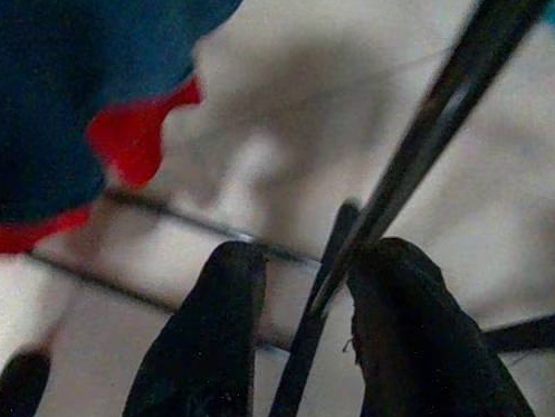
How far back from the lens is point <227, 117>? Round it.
Approx. 82 cm.
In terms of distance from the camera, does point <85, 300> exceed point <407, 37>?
No.
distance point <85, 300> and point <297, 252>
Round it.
Approx. 33 cm.
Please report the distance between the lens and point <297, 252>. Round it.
Approx. 71 cm.
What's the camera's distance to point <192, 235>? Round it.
Approx. 72 cm.
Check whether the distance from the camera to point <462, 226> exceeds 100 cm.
No.
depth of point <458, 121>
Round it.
Approx. 20 cm.
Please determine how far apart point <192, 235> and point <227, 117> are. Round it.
Approx. 24 cm.
